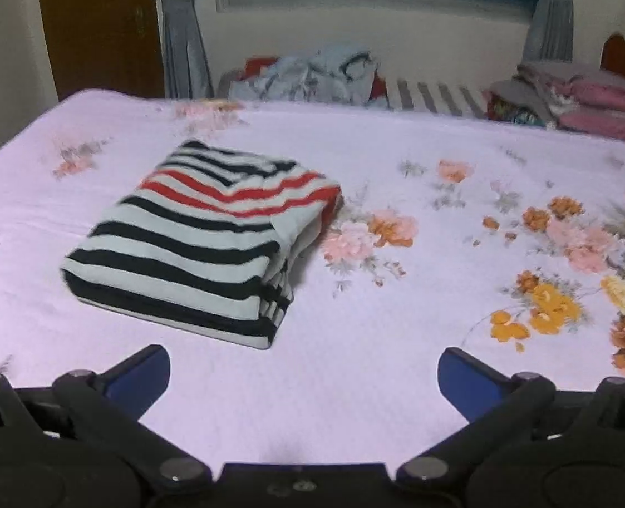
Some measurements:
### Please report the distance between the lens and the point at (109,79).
207.0 cm

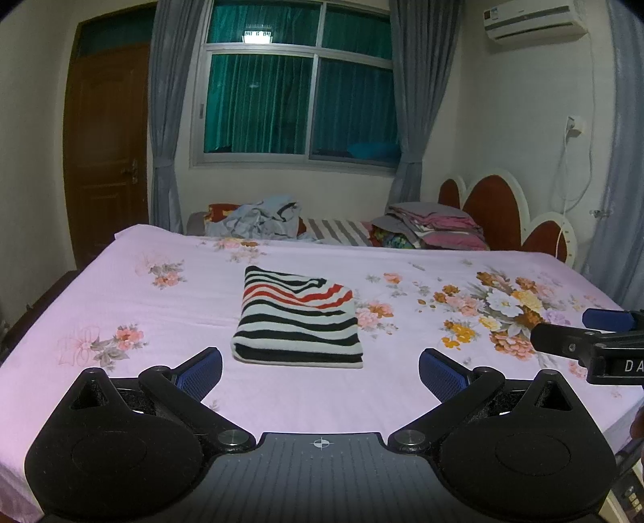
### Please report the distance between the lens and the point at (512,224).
154.7 cm

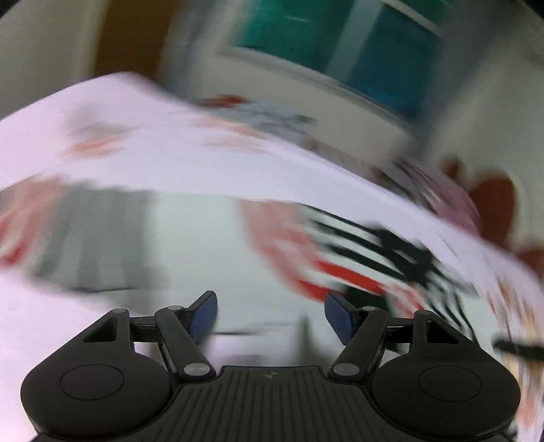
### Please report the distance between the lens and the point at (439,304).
30.3 cm

